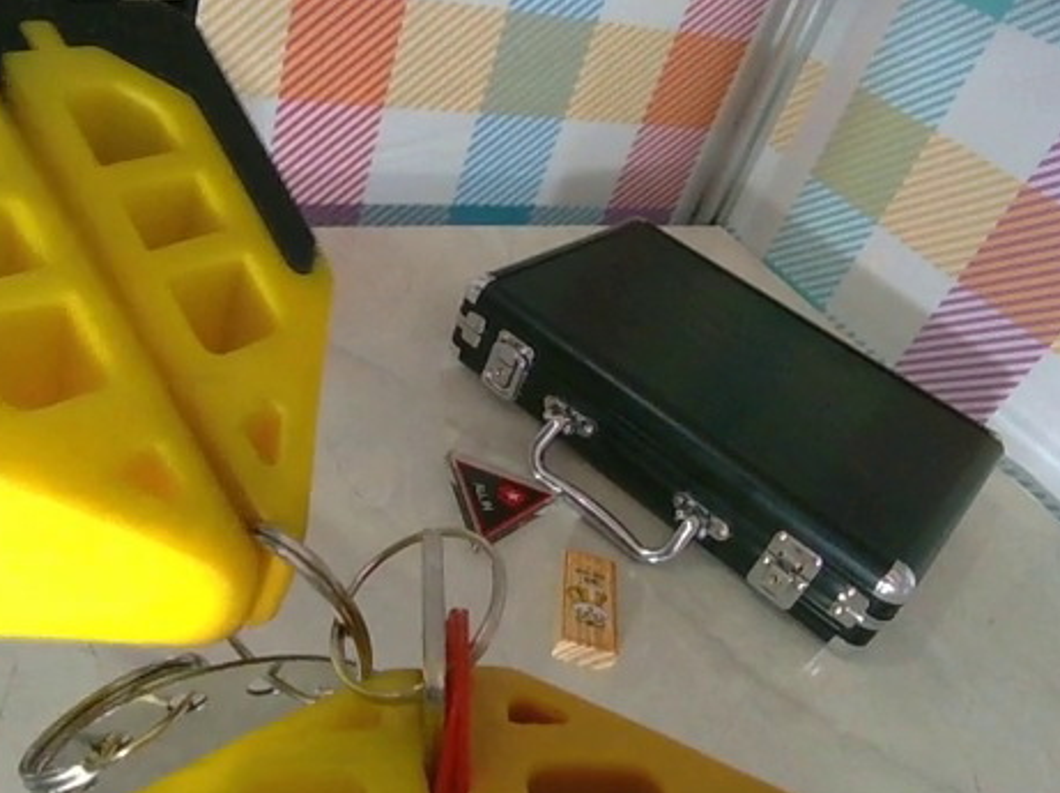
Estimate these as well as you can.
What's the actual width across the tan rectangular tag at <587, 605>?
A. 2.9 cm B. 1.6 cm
A
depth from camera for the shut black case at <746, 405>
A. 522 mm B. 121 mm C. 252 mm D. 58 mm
A
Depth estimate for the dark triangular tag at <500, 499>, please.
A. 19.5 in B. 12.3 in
A
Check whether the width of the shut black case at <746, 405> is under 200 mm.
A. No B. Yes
A
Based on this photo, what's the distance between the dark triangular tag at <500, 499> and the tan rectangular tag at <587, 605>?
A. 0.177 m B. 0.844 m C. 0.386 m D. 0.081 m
D
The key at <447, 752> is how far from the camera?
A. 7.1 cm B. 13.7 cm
A
